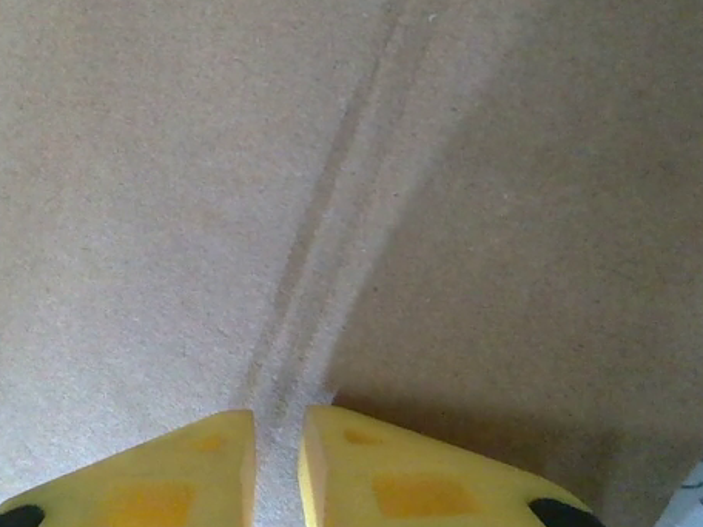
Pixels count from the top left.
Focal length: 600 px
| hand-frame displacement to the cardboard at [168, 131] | 2 centimeters left, 4 centimeters up, 3 centimeters forward |
